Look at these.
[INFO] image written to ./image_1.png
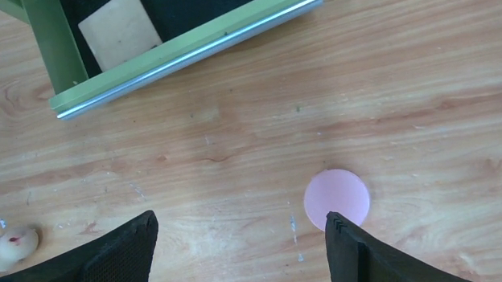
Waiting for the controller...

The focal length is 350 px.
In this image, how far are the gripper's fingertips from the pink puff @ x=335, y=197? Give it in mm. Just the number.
158

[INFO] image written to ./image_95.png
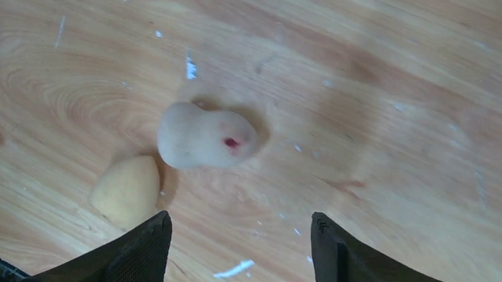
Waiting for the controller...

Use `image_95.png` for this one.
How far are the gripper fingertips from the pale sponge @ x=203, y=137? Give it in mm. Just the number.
56

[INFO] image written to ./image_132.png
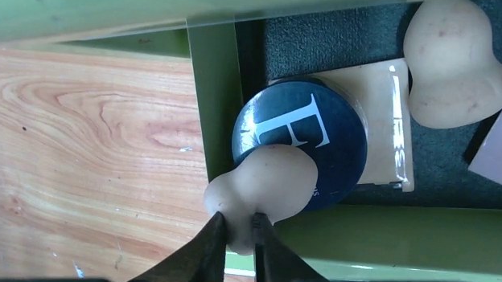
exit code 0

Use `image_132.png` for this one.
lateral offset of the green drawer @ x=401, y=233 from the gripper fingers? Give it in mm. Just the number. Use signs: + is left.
-76

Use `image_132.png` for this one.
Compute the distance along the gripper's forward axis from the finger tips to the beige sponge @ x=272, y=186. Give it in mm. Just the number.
7

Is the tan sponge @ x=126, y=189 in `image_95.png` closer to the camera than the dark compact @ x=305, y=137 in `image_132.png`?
no

